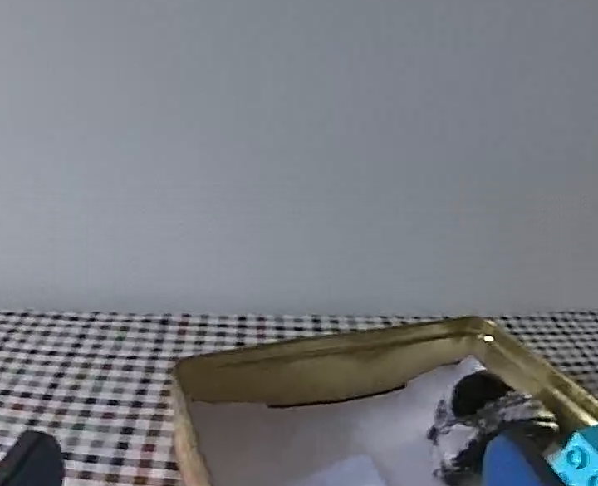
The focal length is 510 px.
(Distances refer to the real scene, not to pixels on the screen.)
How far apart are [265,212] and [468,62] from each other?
0.603ft

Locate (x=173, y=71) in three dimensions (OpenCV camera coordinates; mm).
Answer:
(-82, -115, 319)

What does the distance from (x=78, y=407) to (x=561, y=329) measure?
37.4cm

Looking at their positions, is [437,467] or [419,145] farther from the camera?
[419,145]

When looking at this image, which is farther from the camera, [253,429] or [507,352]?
[507,352]

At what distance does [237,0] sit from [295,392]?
245 mm

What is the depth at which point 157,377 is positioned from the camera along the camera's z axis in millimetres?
277

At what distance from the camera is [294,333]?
0.35 m

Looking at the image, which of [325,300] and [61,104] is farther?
[325,300]

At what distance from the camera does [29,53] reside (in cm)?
29.8

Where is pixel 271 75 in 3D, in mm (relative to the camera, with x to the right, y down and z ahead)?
(-18, -112, 328)

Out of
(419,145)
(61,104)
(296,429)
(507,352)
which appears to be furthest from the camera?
(419,145)

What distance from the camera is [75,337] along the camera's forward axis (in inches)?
11.96

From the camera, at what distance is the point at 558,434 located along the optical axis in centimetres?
22.0

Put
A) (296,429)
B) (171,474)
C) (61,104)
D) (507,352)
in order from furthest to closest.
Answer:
(61,104)
(507,352)
(296,429)
(171,474)

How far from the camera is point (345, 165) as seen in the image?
356mm

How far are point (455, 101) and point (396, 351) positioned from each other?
191 mm

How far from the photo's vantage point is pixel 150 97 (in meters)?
0.32

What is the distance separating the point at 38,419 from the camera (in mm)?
228

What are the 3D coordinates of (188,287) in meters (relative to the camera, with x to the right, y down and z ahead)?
(-0.081, 0.032, 0.368)

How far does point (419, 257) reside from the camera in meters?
0.39

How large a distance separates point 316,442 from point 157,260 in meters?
0.19

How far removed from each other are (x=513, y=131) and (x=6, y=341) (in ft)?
1.28
